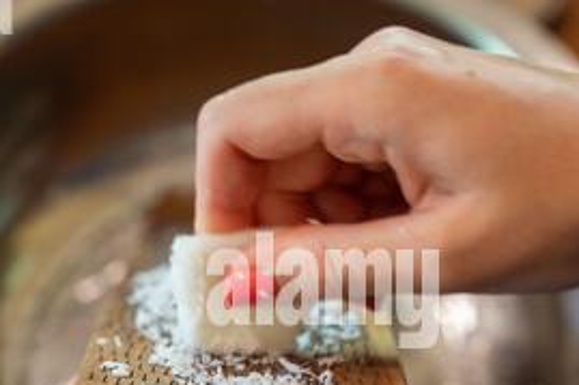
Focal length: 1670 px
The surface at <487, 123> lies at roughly 45.7 centimeters from the camera.
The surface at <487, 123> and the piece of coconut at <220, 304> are 8.9 centimeters apart.
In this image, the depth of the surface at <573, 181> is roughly 47.2 centimeters.
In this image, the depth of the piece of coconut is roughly 46.2 centimeters.
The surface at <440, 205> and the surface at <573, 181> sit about 3.8 centimeters from each other.
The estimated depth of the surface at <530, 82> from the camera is 46.6 centimeters.
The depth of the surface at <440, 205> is 47.4 centimeters.
